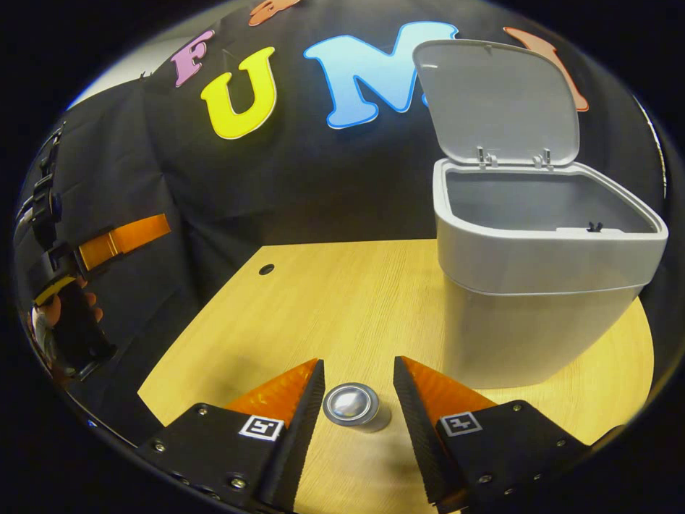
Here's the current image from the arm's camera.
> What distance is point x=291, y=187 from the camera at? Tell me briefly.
In camera coordinates, point x=291, y=187 has a depth of 61.8 centimetres.
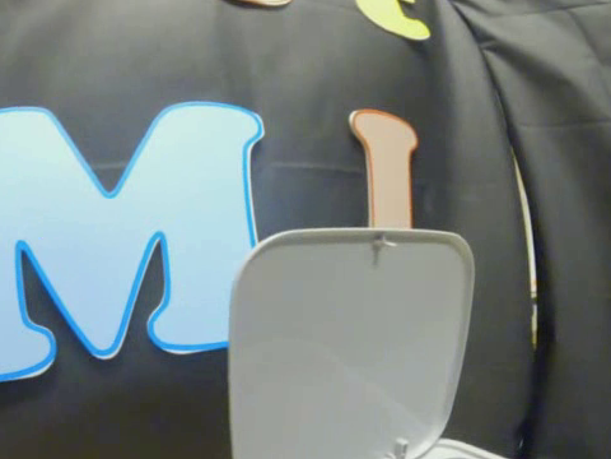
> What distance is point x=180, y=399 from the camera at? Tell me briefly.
In camera coordinates, point x=180, y=399 has a depth of 42.4 centimetres.
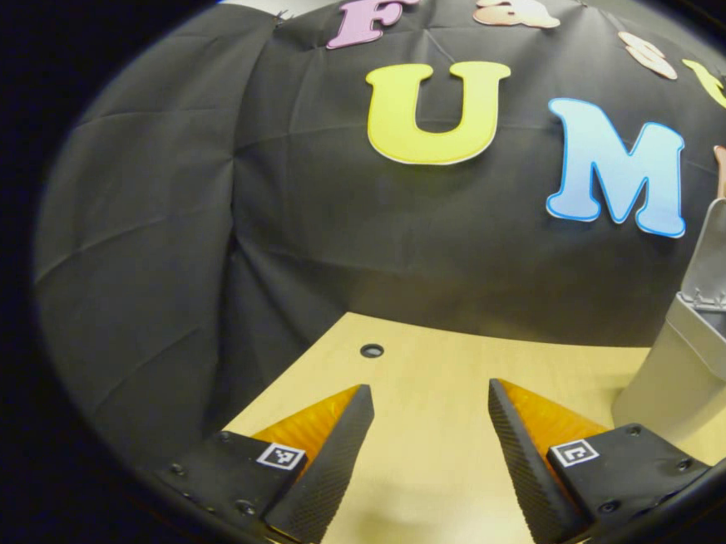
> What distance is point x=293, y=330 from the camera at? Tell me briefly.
In camera coordinates, point x=293, y=330 has a depth of 91.6 centimetres.
